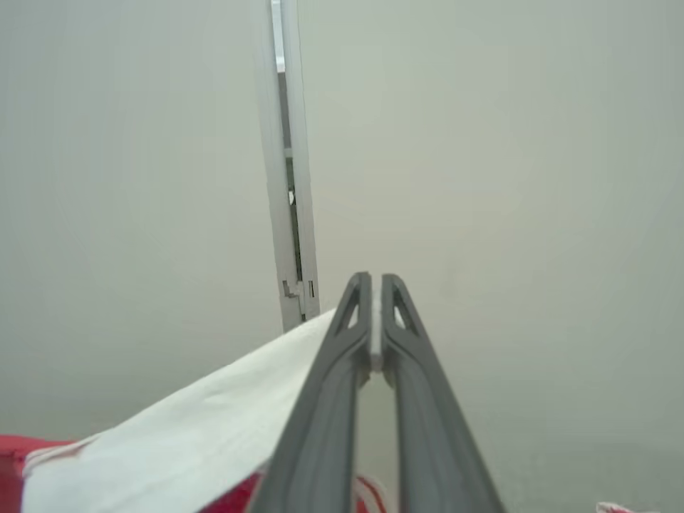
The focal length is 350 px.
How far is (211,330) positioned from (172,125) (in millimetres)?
322

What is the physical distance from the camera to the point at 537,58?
0.435m

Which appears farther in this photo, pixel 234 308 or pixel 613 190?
pixel 234 308

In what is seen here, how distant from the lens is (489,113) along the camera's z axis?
1.501ft

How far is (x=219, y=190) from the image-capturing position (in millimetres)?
531

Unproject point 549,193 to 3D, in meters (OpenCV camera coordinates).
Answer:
(0.285, -0.087, 0.464)

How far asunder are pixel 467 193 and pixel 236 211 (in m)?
0.339

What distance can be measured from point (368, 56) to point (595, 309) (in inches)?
18.95

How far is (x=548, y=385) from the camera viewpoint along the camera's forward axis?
1.727ft

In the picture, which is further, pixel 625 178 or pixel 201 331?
pixel 201 331

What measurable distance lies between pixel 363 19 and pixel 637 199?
44.2 cm

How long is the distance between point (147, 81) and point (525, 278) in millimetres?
610

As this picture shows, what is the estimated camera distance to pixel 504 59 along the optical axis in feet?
1.445

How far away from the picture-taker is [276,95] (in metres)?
0.489

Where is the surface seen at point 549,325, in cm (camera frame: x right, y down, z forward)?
(31.1, 10.4, 50.8)

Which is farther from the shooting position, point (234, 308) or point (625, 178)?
point (234, 308)

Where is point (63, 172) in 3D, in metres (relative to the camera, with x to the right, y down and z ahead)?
(-0.426, -0.128, 0.552)

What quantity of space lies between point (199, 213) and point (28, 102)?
300mm

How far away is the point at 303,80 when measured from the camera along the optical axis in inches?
18.93

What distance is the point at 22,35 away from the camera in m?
0.505

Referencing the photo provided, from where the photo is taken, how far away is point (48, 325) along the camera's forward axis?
0.628 m
